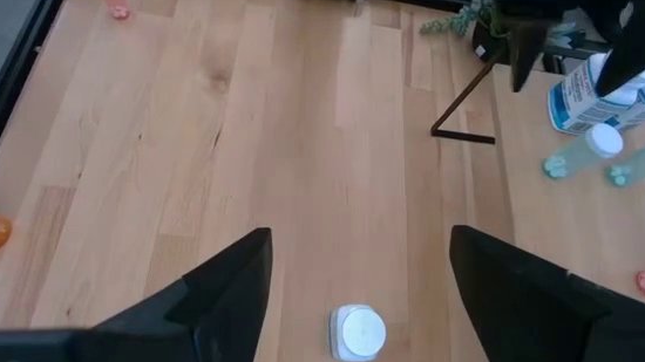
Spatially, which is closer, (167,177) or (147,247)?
(147,247)

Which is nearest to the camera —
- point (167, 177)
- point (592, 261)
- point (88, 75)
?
point (592, 261)

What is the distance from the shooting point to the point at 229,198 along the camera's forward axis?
442 mm

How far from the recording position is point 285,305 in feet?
1.33

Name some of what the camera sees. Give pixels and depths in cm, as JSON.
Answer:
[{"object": "white bottle", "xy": [359, 330], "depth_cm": 32.5}]

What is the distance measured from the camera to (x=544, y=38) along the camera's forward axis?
7.81 inches

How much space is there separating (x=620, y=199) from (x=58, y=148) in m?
0.59

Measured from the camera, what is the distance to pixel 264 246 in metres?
0.09

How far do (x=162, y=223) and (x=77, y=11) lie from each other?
33.1 cm

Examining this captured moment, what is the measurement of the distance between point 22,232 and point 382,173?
40.4 cm

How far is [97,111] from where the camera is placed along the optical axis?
45.9cm

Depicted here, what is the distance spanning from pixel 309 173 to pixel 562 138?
0.900ft

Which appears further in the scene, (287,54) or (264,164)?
(287,54)

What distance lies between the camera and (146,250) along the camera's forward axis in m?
0.41

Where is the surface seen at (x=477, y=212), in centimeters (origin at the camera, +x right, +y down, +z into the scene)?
(20.0, 4.0, 48.1)

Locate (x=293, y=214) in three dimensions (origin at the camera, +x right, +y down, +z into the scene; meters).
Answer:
(-0.034, 0.040, 0.446)

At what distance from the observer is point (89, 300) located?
0.38 metres

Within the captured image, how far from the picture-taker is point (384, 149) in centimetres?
49.8
